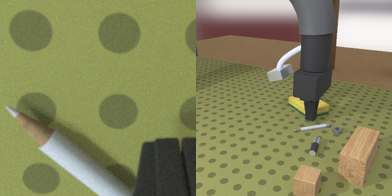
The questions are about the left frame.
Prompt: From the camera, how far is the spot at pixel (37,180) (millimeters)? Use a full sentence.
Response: Measured from the camera, the spot at pixel (37,180) is 137 mm away.

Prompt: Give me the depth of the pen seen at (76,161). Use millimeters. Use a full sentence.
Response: Relative to the camera, the pen seen at (76,161) sits at a depth of 122 mm.

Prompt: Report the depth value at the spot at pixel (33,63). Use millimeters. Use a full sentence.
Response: From the look of it, the spot at pixel (33,63) is 116 mm from the camera.

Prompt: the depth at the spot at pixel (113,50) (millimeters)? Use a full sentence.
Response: The camera is separated from the spot at pixel (113,50) by 111 mm.

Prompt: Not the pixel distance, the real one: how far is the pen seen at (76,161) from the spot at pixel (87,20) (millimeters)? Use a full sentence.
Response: The segment joining the pen seen at (76,161) and the spot at pixel (87,20) has a length of 49 mm.

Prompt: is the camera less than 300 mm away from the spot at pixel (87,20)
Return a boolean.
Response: true

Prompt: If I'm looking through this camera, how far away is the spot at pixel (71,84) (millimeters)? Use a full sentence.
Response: Relative to the camera, the spot at pixel (71,84) sits at a depth of 118 mm.

